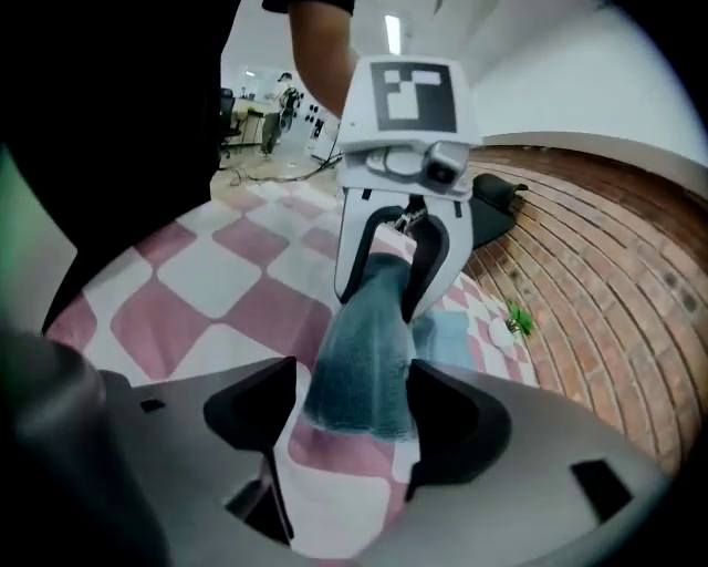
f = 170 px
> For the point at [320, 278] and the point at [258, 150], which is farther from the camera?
That would be the point at [258, 150].
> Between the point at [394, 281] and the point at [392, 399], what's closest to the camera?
Closer: the point at [392, 399]
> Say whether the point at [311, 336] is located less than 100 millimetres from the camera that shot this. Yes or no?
no
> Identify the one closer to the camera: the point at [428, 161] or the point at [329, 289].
The point at [428, 161] is closest.
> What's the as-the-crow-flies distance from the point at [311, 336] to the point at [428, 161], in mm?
Roughly 159 millimetres.
